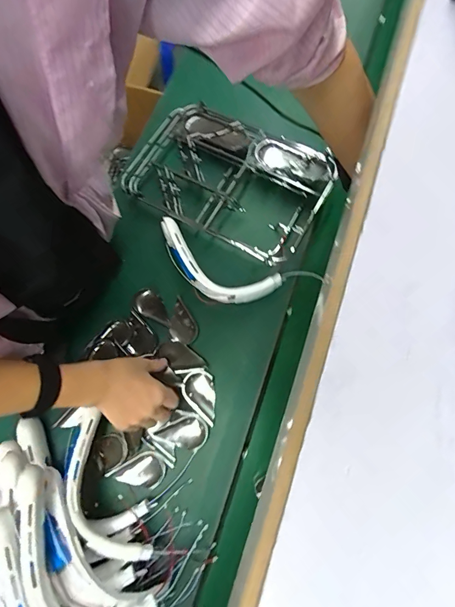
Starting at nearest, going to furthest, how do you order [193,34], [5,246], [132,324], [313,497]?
[313,497] < [193,34] < [5,246] < [132,324]

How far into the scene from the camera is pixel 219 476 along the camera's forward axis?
1.872 ft

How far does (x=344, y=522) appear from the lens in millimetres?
153

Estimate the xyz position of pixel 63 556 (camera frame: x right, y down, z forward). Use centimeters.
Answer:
(-19.9, 30.6, 45.8)

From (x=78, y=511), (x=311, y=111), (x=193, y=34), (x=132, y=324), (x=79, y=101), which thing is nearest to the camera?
(x=79, y=101)

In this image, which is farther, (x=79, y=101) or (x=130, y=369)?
(x=130, y=369)

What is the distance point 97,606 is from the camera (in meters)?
0.453

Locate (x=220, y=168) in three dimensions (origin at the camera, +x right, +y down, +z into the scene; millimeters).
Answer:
(-13, -263, 696)

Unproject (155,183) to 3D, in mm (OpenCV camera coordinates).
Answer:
(-136, -229, 684)

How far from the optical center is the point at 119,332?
647 millimetres

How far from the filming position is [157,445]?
0.568 metres

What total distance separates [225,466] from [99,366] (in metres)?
0.258

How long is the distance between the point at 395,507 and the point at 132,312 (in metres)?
0.537

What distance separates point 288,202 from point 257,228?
0.079m

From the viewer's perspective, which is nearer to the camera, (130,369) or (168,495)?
(130,369)

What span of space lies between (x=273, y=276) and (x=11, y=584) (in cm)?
50.6

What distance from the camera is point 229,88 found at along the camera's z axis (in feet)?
2.169

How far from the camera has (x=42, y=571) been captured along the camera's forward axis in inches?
17.12

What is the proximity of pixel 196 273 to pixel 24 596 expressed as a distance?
1.463 ft

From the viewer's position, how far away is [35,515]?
0.449m

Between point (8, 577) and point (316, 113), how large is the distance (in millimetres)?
615

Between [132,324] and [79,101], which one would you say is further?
[132,324]

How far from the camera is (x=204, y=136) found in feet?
2.270
